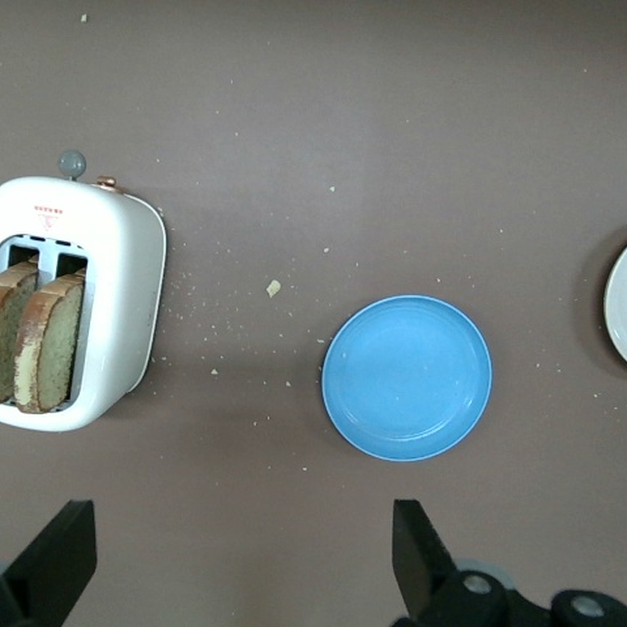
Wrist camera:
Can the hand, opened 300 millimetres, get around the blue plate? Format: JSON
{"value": true}
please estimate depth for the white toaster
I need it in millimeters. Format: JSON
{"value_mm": 421}
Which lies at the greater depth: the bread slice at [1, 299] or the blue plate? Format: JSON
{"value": "blue plate"}
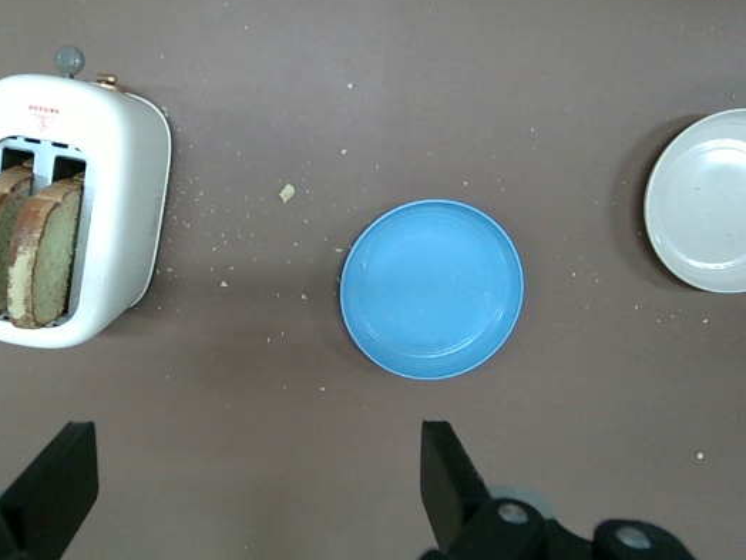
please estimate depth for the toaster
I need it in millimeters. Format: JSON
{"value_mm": 428}
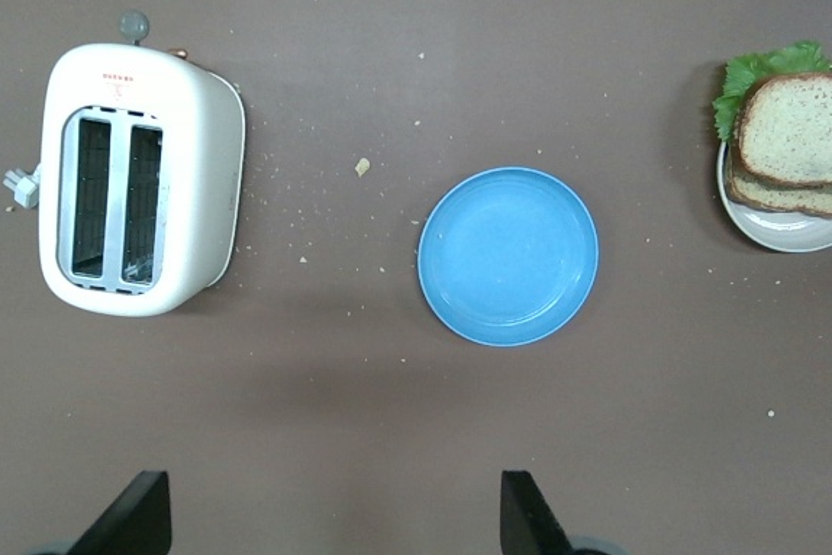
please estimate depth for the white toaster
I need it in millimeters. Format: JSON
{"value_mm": 464}
